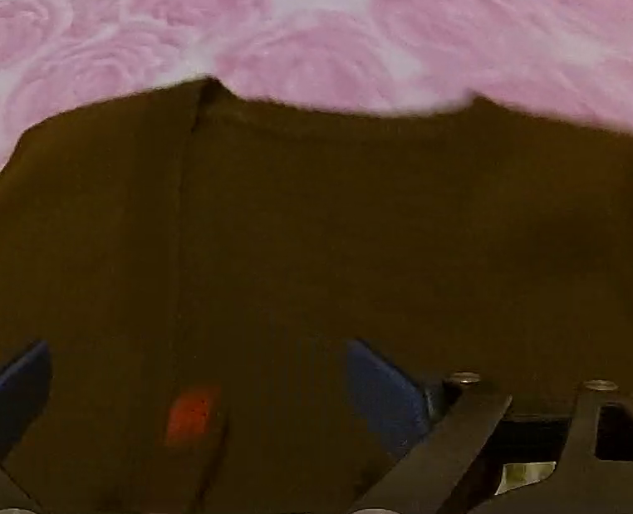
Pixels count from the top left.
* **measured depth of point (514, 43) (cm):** 39.5
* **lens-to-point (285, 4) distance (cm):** 43.8
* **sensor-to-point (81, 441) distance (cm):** 21.0
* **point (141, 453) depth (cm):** 20.5
